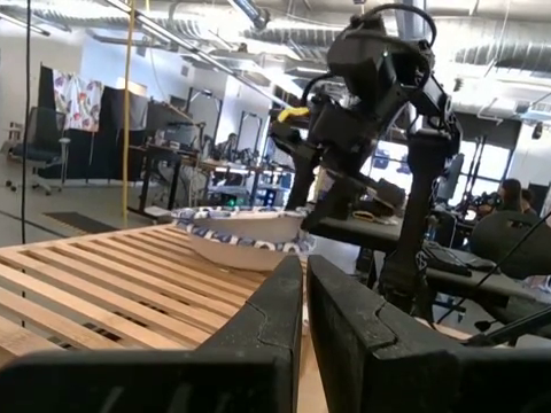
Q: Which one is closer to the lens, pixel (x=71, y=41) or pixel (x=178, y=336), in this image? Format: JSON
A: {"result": "pixel (x=178, y=336)"}
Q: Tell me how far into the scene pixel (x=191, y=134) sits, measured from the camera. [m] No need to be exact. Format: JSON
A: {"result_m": 4.1}
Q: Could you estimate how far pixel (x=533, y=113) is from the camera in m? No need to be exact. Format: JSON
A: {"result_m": 4.4}
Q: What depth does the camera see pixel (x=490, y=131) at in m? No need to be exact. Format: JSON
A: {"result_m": 4.5}
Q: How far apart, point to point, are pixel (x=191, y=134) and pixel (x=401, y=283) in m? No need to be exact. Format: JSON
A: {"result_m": 3.7}
